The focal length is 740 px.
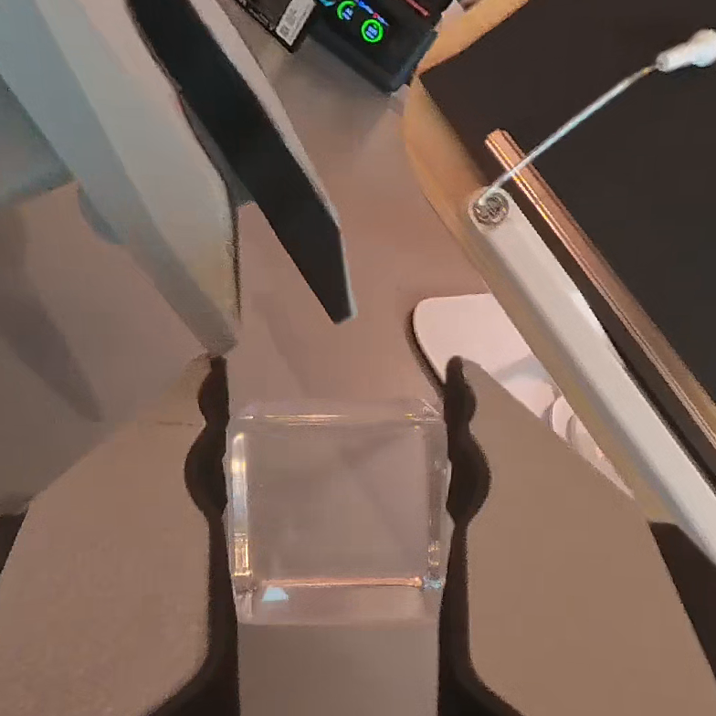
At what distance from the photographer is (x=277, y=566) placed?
0.124 metres

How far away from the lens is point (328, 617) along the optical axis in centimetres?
12.5

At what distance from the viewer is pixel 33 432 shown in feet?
0.689

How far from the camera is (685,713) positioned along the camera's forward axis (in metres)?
0.067

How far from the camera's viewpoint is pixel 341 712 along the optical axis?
0.211 metres

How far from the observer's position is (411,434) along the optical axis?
0.128 m
